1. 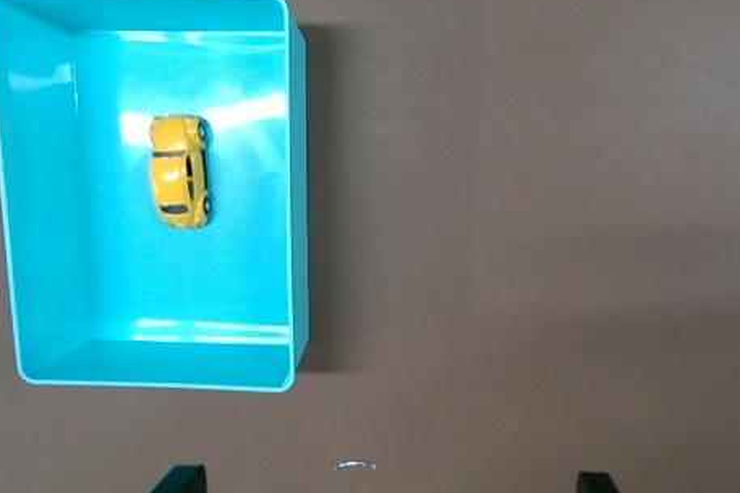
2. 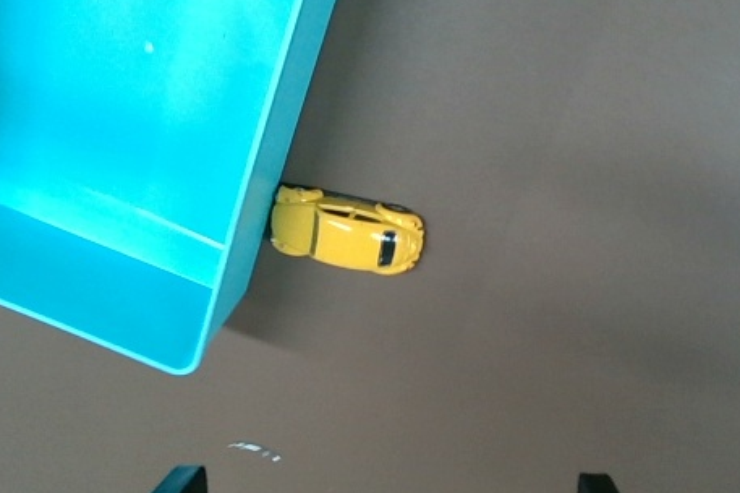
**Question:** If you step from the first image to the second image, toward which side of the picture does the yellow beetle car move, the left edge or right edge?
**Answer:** right edge

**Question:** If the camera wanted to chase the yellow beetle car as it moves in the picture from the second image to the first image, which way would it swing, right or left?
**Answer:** left

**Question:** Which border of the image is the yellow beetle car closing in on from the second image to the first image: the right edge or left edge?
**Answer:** left edge

